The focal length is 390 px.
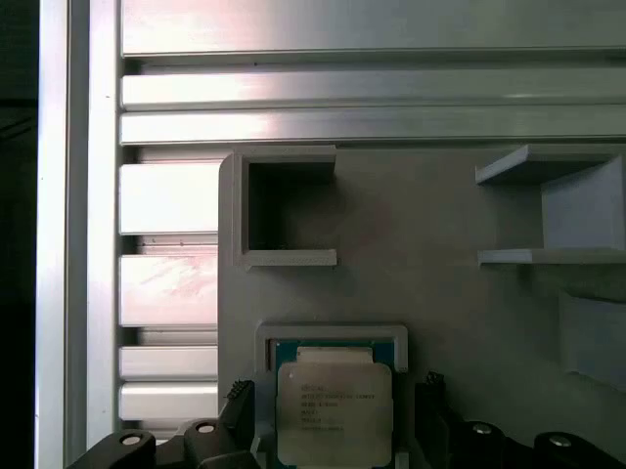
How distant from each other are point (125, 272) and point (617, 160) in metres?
0.193

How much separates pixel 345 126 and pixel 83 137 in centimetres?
12.0

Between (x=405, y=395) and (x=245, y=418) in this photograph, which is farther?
(x=405, y=395)

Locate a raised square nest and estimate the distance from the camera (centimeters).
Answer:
(333, 335), 15.1 centimeters

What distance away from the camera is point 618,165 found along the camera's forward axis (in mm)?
122

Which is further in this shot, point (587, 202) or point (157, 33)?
point (157, 33)

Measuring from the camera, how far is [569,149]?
12.7cm

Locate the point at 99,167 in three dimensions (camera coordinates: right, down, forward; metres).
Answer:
(-0.097, -0.033, 0.175)

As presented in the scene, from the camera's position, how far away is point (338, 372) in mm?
143

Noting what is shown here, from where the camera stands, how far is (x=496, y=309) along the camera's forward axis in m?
0.163

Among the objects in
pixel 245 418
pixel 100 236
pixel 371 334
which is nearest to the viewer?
pixel 245 418

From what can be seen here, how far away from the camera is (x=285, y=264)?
0.421ft

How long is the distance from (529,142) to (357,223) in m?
0.087

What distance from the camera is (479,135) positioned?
6.81 inches

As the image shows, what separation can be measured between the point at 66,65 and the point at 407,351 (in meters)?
0.195

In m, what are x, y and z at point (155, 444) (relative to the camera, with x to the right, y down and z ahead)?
(-0.043, 0.055, 0.104)

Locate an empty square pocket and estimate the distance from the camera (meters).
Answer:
[285, 209], 0.168 meters

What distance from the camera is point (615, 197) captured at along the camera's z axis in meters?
0.123

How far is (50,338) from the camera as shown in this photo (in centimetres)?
17.1
